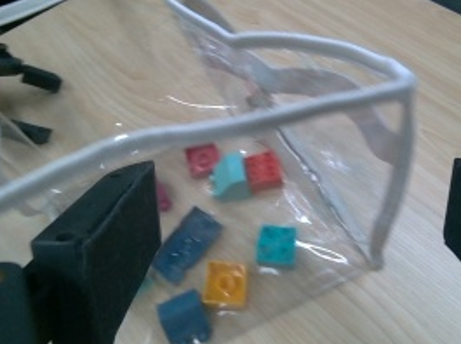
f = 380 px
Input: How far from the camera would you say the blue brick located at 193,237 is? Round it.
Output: 34 cm
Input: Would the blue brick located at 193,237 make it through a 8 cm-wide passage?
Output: Yes
